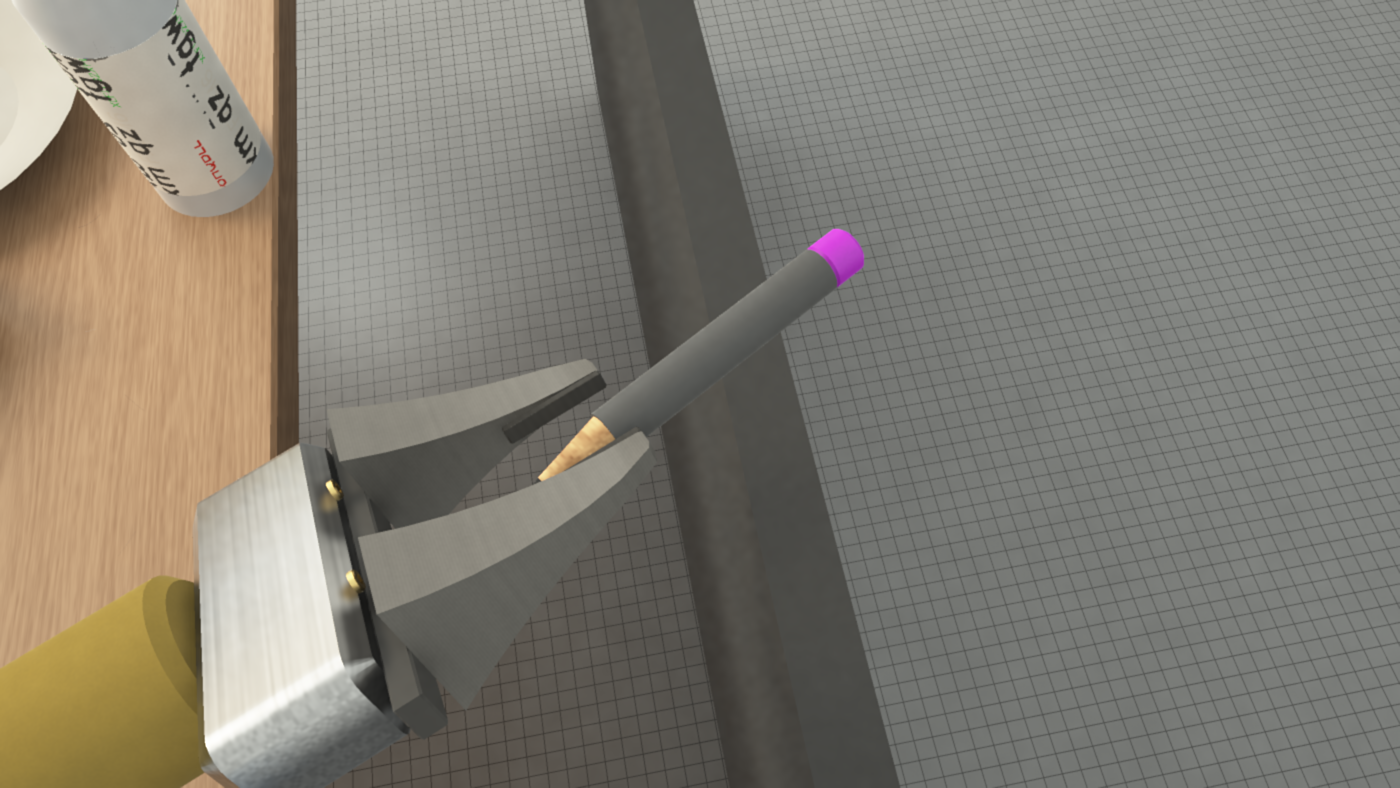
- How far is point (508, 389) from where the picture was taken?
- 24.9 centimeters
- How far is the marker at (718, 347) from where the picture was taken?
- 23.1 centimeters
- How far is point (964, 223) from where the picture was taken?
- 119.1 centimeters
